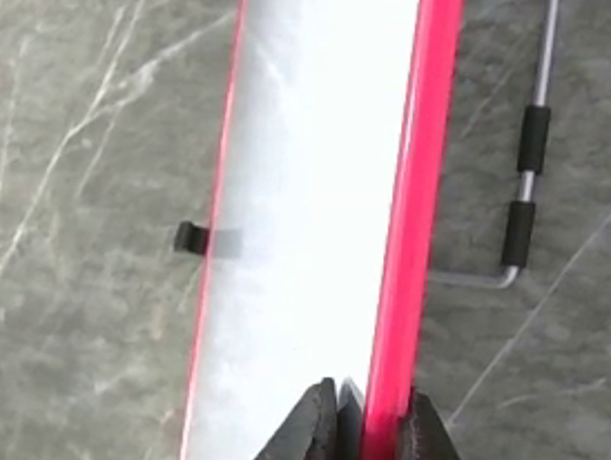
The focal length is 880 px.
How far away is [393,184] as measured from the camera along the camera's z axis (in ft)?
0.423

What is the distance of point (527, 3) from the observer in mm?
361

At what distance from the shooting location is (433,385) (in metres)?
0.363

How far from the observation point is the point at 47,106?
0.540m

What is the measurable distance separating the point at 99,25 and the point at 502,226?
28.2 centimetres

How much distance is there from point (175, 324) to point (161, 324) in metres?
0.010

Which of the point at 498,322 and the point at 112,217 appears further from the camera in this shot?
the point at 112,217

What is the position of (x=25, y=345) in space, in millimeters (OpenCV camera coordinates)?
(-162, 68, 528)

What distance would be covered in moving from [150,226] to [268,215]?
220 millimetres

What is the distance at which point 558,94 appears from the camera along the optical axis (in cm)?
34.7

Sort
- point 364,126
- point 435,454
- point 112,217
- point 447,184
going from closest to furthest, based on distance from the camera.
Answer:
point 435,454
point 364,126
point 447,184
point 112,217

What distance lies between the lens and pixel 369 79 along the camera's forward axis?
0.517ft

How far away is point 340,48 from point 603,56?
184 mm

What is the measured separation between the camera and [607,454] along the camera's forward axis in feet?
1.033

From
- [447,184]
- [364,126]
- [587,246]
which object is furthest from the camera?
[447,184]

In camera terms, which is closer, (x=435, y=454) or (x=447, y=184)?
(x=435, y=454)

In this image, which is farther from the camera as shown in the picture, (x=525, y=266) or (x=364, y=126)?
(x=525, y=266)

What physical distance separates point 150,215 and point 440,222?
0.175m

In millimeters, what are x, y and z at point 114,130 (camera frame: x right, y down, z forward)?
(-104, -54, 502)

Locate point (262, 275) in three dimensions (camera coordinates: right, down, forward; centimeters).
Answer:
(-1.3, 1.4, 26.4)

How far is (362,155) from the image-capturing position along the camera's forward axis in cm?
15.4

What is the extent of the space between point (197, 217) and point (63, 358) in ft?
0.403

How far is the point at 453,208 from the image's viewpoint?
36.8 cm
